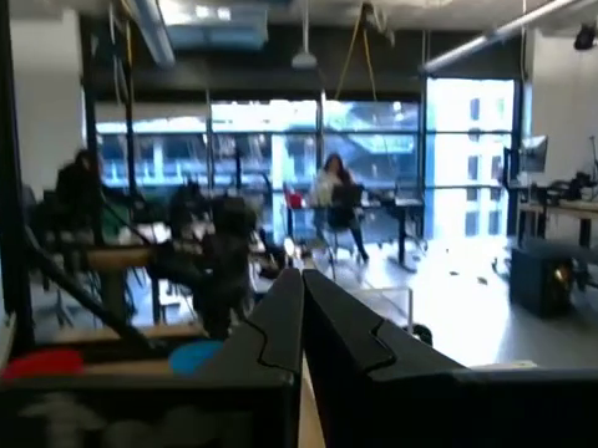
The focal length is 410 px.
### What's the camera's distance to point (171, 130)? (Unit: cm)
446 cm

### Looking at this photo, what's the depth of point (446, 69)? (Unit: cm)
492 cm

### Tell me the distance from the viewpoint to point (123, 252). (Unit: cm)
173 cm

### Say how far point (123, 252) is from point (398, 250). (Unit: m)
3.94 m

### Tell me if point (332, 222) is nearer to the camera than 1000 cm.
yes

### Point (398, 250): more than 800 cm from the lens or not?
no

